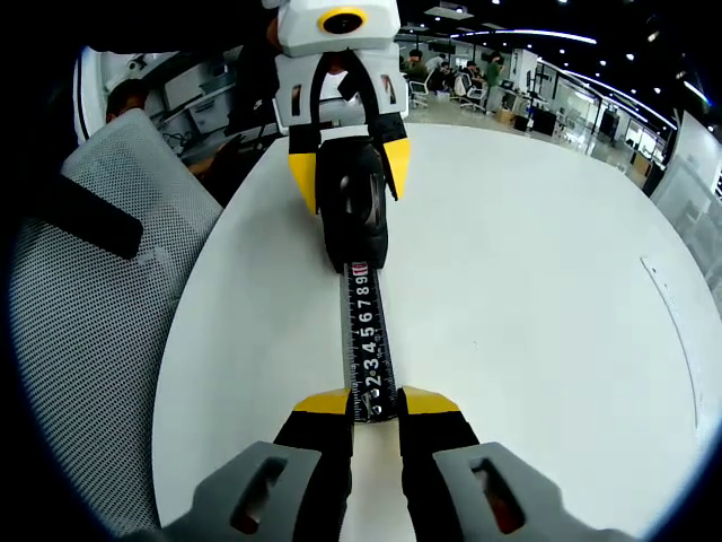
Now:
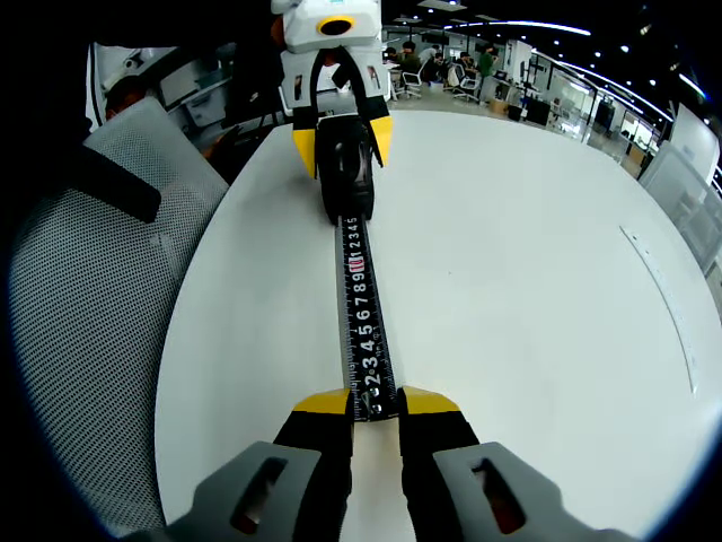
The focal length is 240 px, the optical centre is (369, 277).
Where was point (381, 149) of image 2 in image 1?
[397, 180]
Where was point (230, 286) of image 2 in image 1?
[220, 337]
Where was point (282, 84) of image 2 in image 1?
[276, 96]
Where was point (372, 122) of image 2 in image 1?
[386, 146]
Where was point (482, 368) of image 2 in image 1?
hidden
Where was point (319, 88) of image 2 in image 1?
[323, 97]
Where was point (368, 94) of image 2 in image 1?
[381, 110]
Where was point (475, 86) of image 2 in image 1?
[481, 95]
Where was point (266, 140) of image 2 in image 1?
[266, 155]
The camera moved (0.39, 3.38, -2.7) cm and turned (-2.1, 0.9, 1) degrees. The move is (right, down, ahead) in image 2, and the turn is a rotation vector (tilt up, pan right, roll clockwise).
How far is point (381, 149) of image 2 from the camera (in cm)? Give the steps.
Same point in image 1: (397, 180)
Lens distortion: too large to triangulate
Depth ≈ 19.6 cm
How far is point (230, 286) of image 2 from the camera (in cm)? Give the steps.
Same point in image 1: (220, 337)
Lens distortion: too large to triangulate
Depth ≈ 17.6 cm
